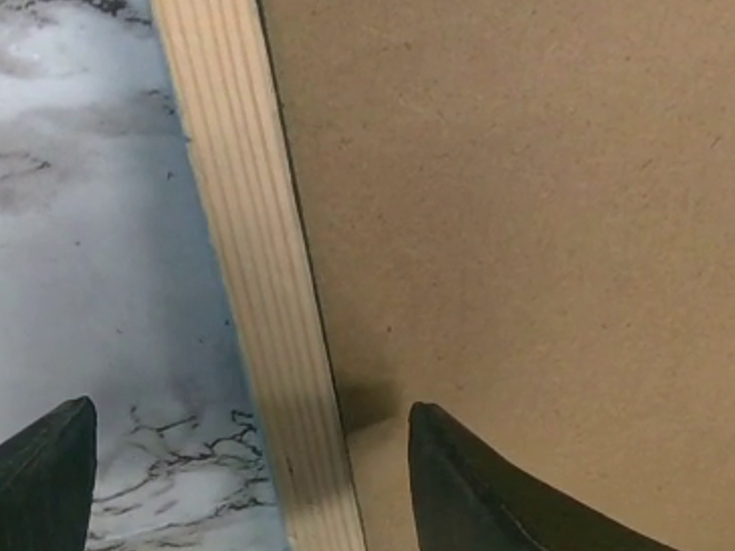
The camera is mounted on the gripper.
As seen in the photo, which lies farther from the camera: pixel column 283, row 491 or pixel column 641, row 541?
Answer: pixel column 283, row 491
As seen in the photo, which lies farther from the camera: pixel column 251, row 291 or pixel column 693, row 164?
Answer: pixel column 693, row 164
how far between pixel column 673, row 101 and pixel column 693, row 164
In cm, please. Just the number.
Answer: 1.4
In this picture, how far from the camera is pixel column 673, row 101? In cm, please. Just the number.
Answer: 14.8
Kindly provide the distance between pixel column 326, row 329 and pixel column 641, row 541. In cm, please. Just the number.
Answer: 7.4
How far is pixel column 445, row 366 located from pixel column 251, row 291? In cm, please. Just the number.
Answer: 4.6
